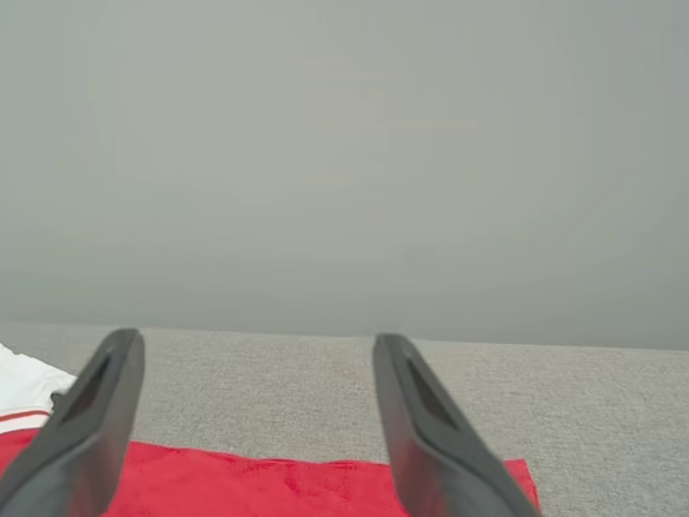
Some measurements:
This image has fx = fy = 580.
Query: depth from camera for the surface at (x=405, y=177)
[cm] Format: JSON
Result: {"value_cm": 57.4}
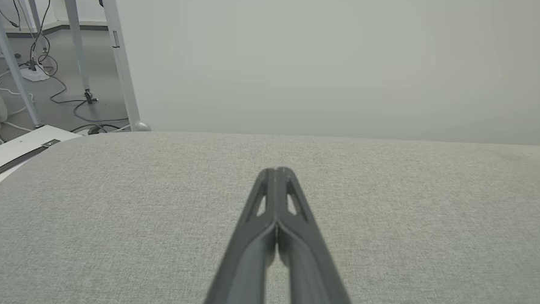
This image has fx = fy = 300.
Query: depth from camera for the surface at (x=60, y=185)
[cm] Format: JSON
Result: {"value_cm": 31.5}
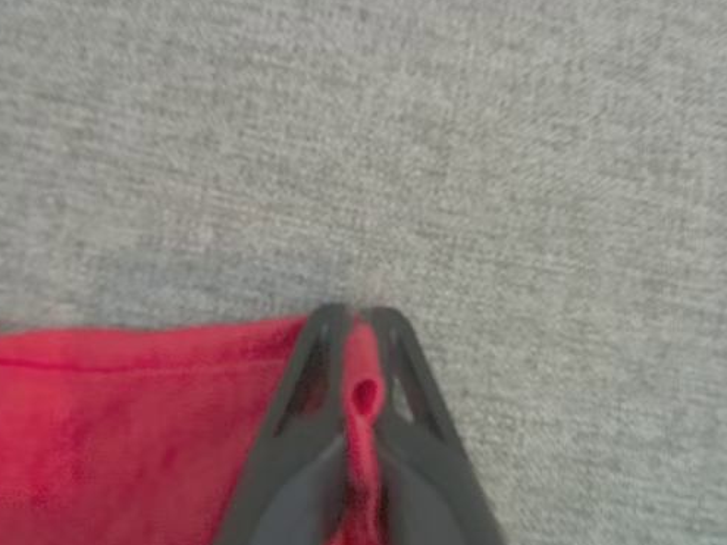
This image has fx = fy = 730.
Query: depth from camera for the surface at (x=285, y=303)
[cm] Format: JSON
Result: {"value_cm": 9.2}
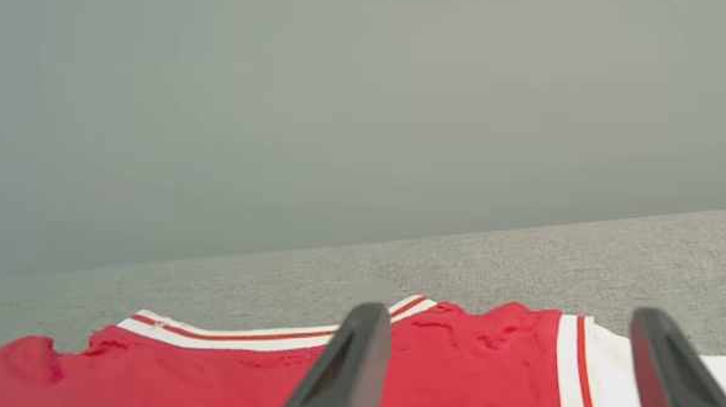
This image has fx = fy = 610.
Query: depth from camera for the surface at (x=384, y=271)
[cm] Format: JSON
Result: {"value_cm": 34.7}
